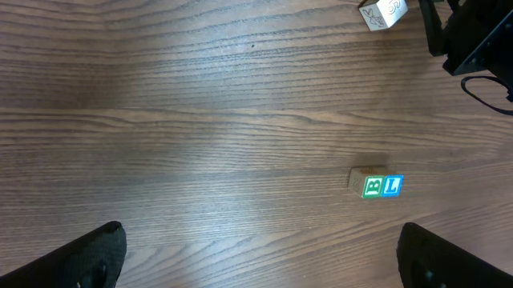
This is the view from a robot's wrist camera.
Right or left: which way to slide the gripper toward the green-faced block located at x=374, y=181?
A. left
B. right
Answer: B
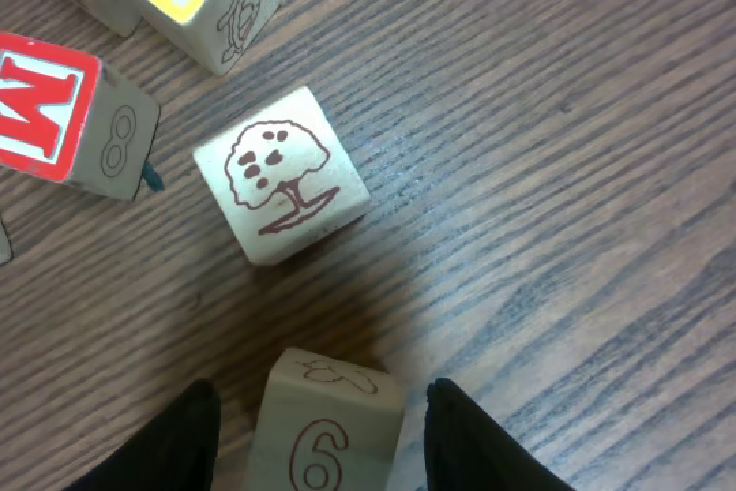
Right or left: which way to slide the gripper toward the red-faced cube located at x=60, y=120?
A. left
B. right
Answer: A
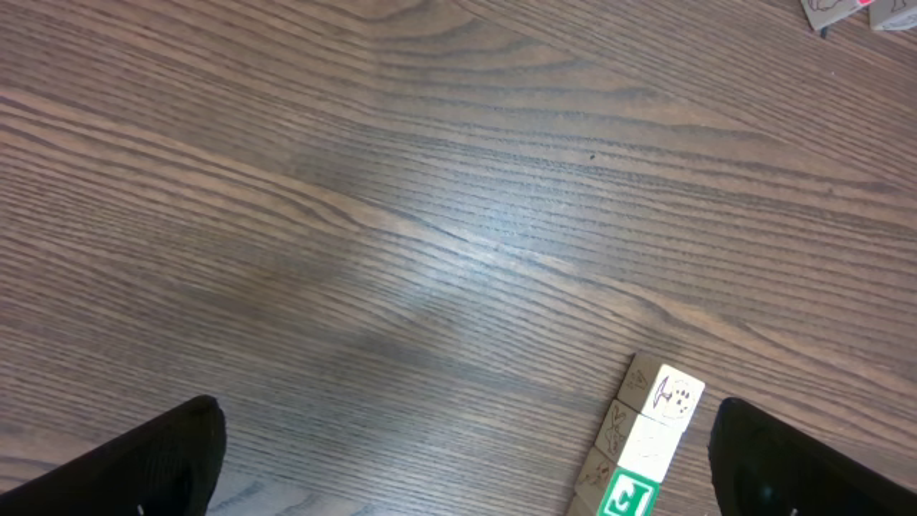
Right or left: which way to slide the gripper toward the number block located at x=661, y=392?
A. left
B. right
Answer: B
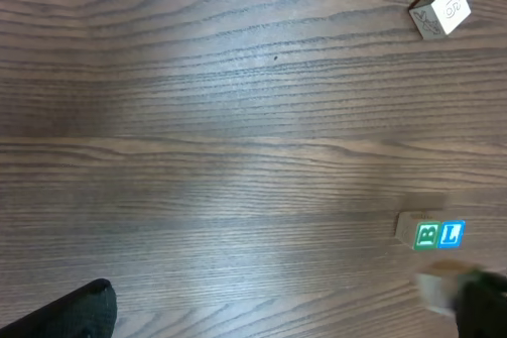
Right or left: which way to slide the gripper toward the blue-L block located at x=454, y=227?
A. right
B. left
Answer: A
